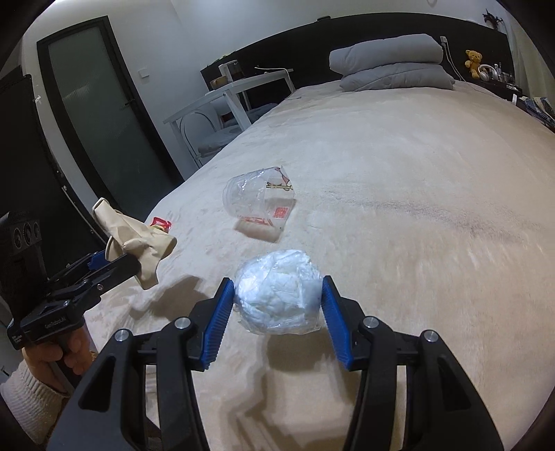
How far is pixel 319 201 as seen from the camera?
0.278 m

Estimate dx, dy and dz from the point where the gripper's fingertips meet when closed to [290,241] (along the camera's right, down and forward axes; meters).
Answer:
(0.017, -0.024, 0.118)

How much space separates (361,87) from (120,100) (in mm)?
1649

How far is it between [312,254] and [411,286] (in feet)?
0.351

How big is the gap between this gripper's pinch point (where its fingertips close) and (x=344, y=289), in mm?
80

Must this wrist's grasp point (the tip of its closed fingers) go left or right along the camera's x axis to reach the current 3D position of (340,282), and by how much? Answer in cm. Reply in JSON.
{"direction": "right", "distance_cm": 5.9}

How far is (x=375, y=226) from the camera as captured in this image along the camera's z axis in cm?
21.4

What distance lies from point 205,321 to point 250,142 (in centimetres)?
63.7

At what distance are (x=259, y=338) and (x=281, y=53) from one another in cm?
199.8

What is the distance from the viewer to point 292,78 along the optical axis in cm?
149.9

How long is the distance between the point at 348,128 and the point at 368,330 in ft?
1.630

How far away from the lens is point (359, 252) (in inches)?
7.89

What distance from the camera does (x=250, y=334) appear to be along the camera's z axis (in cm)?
17.9

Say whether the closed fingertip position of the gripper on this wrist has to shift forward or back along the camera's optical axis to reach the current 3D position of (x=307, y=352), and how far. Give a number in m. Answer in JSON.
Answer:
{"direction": "forward", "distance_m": 0.021}

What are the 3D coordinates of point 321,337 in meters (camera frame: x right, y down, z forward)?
(0.037, 0.088, 0.156)

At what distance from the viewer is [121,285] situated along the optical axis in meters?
0.299

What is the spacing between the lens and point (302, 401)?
122mm

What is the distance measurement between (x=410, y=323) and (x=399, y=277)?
1.78 inches

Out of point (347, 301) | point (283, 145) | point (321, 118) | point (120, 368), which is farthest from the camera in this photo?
point (321, 118)

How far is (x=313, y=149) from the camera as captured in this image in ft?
1.356

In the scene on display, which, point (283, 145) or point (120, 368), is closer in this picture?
point (120, 368)

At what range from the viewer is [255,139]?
631 millimetres

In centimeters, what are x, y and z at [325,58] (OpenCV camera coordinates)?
(40.9, -138.7, 126.7)

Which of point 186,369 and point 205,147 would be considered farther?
point 205,147

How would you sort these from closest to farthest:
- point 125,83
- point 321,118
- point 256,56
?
1. point 321,118
2. point 125,83
3. point 256,56

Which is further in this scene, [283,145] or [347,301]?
[283,145]

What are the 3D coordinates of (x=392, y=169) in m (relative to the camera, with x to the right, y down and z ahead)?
(0.173, -0.090, 0.272)
